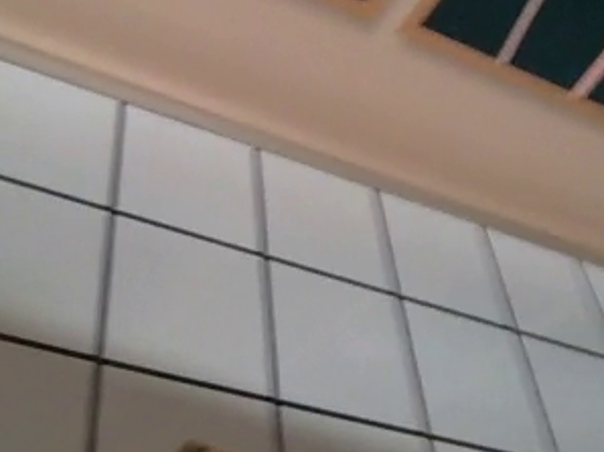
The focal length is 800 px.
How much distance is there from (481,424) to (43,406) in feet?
0.891

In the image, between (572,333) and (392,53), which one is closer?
(392,53)

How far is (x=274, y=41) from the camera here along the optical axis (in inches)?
21.49

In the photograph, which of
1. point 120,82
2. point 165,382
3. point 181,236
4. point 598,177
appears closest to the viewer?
point 165,382

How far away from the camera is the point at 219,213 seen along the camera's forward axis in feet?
1.642

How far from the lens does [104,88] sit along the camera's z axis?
52.0cm

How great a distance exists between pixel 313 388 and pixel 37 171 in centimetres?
19.8

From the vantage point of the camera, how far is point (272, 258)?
50.1 centimetres

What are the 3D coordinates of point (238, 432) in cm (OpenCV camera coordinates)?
(-3.3, 10.4, 40.7)

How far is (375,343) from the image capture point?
0.502m

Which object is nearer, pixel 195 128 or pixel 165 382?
pixel 165 382

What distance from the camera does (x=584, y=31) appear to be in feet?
1.874

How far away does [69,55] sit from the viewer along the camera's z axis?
520 millimetres

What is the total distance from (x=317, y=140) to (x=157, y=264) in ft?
0.656

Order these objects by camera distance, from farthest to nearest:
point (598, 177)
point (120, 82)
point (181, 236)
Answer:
point (598, 177), point (120, 82), point (181, 236)

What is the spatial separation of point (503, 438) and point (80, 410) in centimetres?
26.8

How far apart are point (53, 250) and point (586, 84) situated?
0.404 meters

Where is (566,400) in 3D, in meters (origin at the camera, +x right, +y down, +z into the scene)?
(0.176, 0.117, 0.565)

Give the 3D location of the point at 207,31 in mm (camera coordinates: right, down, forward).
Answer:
(-64, -131, 532)

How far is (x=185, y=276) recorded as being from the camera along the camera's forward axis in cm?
45.4

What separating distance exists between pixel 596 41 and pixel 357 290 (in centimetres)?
24.6

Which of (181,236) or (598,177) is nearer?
(181,236)

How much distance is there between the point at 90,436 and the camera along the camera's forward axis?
0.362 m
